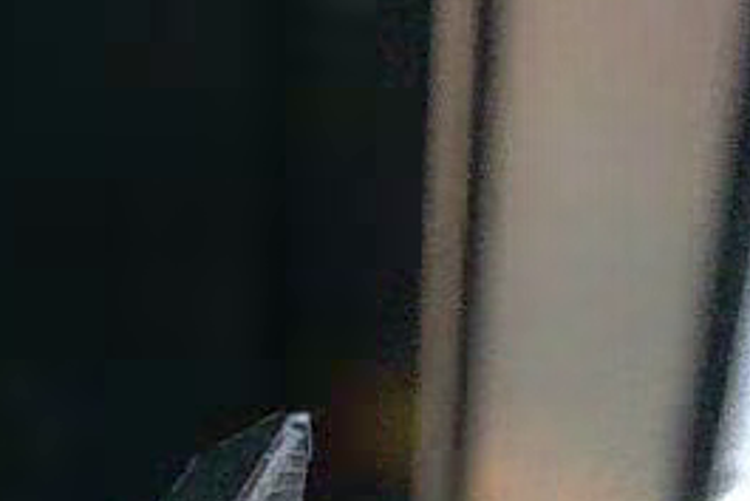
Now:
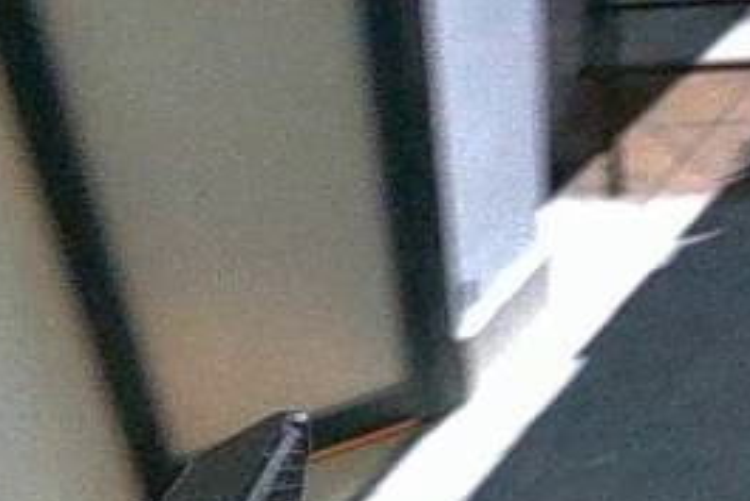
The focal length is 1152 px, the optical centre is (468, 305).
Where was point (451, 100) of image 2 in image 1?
out of view
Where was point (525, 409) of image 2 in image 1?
out of view
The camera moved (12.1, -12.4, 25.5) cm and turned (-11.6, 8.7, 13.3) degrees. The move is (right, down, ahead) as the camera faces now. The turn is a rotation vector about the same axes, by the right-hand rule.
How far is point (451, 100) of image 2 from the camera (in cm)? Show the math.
Match in image 1: out of view, so can't triangulate
Depth by eye ≈ 111.1 cm
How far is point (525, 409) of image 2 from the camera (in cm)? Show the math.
Match in image 1: out of view, so can't triangulate
Depth by eye ≈ 128.3 cm
